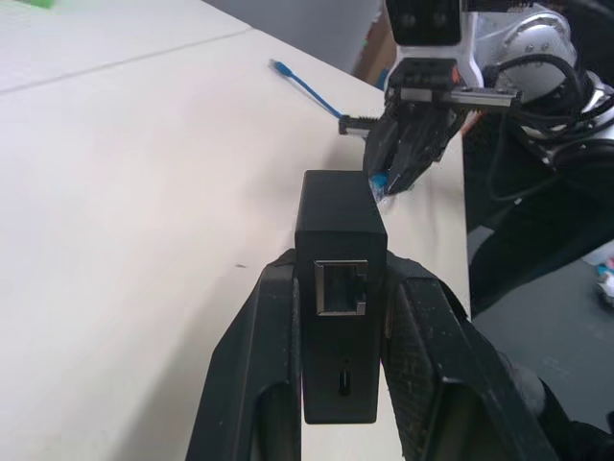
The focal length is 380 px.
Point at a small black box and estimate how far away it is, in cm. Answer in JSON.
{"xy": [340, 237], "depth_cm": 7.8}
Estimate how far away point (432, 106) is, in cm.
22.8
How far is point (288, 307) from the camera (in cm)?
6.9
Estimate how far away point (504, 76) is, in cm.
29.7
